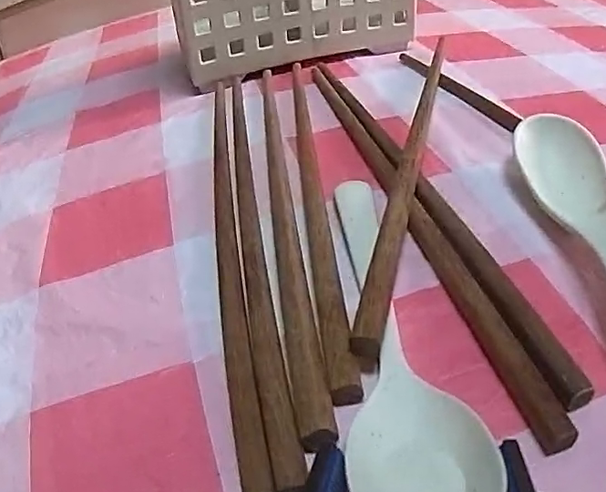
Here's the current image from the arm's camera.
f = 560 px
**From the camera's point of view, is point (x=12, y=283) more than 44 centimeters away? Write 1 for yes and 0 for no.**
0

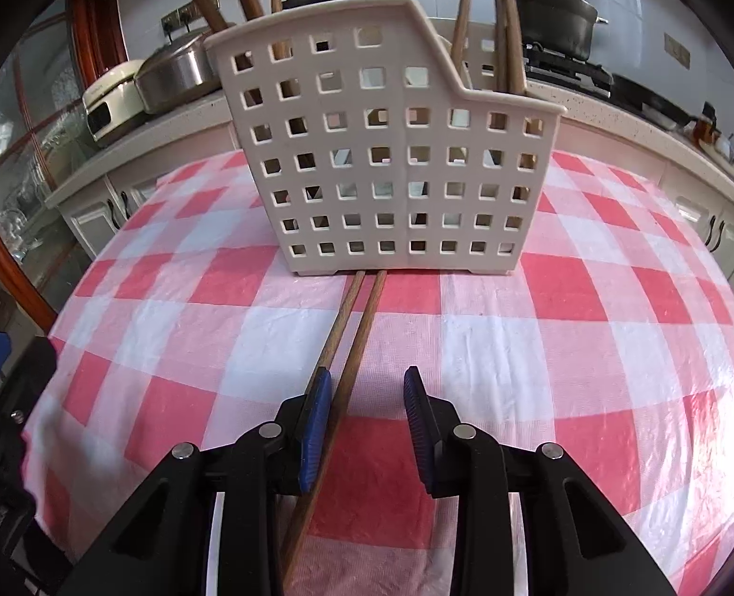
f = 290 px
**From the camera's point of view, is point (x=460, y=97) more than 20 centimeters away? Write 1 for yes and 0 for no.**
0

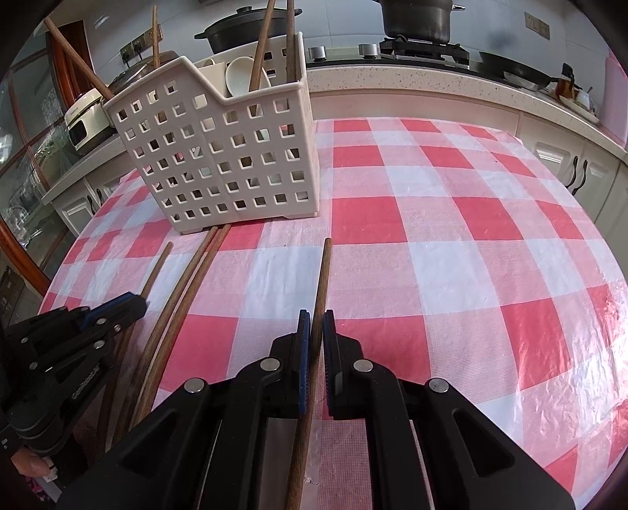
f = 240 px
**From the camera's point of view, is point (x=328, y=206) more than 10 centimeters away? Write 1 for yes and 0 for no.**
1

